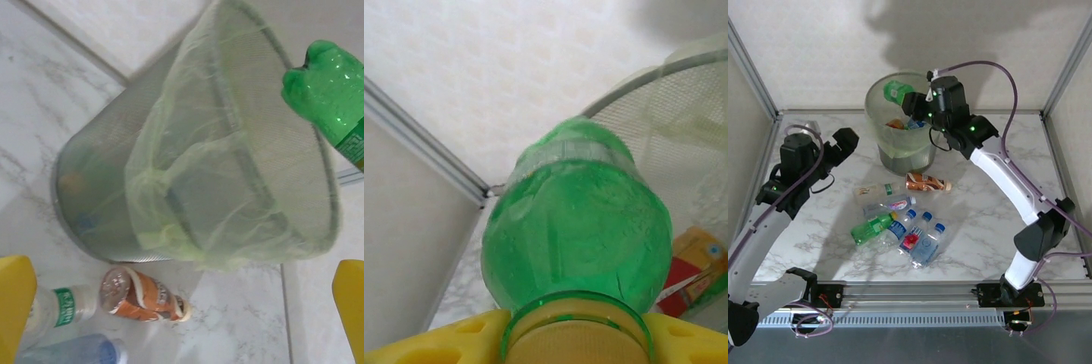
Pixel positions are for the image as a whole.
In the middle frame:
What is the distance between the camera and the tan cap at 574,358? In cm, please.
It's about 6.2 cm away.
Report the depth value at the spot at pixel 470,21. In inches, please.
It's roughly 18.5 in from the lens.
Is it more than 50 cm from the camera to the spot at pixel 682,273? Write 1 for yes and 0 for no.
0
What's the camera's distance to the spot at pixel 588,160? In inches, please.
Roughly 4.1 in from the viewpoint.
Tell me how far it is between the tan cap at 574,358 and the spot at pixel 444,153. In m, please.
They're about 0.763 m apart.
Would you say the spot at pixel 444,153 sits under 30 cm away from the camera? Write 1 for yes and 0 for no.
0
